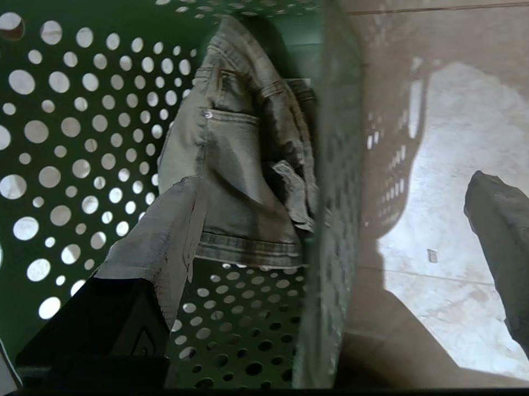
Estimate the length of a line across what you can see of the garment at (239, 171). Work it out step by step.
Actual size ≈ 25.5 cm
Endpoints: (228, 262), (256, 41)
Apparent size = √((256 − 228)² + (262 − 41)²) = 223 px
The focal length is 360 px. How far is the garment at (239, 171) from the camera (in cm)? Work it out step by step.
Depth = focal length × actual size ÷ apparent size = 360 × 25.5 ÷ 223 = 41.2 cm
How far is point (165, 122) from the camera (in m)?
0.433
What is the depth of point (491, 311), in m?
0.486
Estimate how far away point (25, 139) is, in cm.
29.8
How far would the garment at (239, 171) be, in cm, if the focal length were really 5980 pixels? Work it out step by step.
Depth = focal length × actual size ÷ apparent size = 5980 × 25.5 ÷ 223 = 683.8 cm
